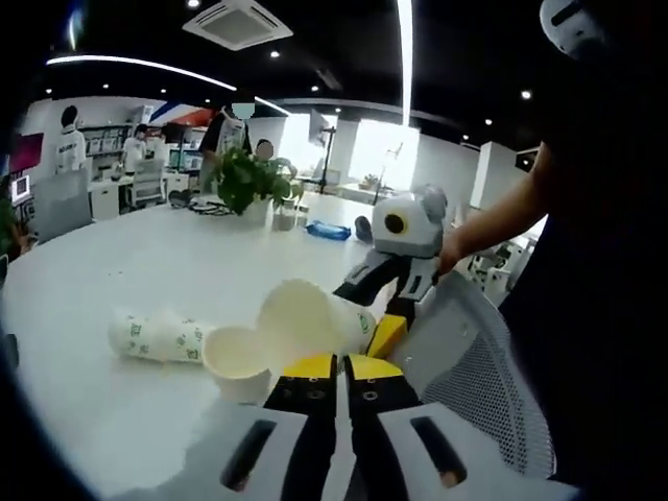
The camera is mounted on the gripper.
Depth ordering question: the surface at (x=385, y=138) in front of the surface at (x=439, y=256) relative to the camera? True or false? False.
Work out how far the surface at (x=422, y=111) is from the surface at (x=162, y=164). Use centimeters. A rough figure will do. Approximately 482 centimeters.
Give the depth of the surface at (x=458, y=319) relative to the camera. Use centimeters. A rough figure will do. Depth: 28 centimeters.
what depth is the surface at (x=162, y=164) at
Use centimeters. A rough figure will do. Roughly 207 centimeters.
